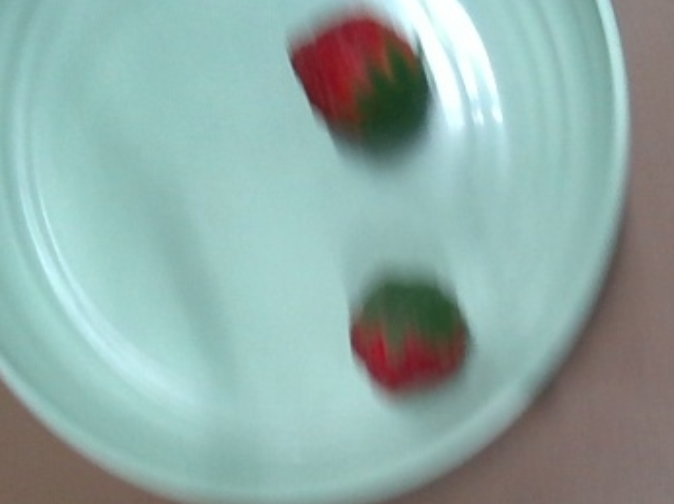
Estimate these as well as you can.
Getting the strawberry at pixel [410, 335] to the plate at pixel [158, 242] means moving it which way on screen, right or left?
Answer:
left
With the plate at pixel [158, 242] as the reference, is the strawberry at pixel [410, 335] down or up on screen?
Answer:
down
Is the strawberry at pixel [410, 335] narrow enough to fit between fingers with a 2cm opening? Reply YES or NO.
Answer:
NO
